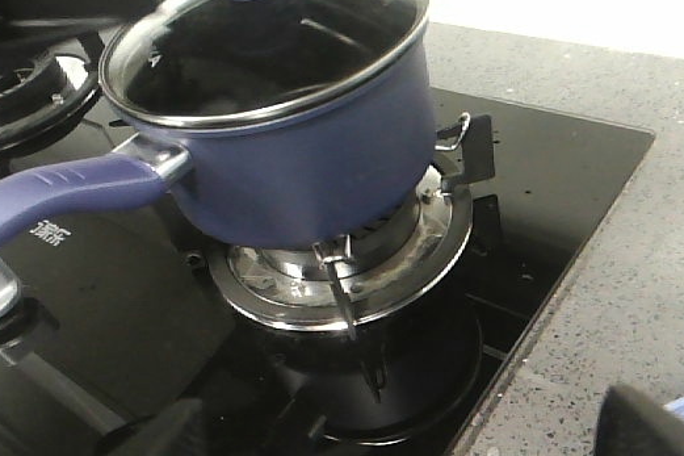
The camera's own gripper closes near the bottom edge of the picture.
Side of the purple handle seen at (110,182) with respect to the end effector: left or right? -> Left, that's it.
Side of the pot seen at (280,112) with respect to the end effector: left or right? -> Left, that's it.
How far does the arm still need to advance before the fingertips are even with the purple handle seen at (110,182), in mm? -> Around 168 mm to go.
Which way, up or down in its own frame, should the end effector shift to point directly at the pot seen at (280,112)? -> The gripper should go up.
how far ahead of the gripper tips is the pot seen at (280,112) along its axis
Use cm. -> Roughly 17.6 cm.
